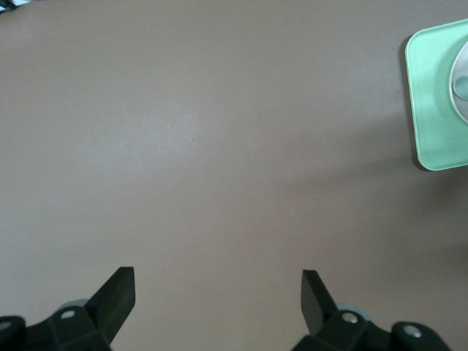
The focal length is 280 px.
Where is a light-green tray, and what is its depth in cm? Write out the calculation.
Pixel: (433, 49)
Edges: (436, 26), (436, 170)
Size in pixels = 170 - 26 = 144 px
Real size ≈ 26.5 cm
Distance from the camera = focal length × real size / size in pixels = 280 × 26.5 / 144 = 51.5 cm
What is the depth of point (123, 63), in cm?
57.2
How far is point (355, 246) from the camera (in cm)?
59.0
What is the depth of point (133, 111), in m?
0.585
